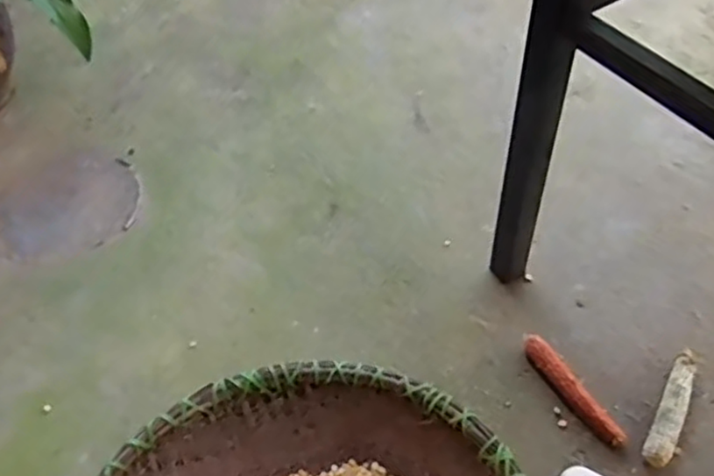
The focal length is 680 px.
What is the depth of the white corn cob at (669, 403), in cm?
87.9
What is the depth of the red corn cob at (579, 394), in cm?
89.5
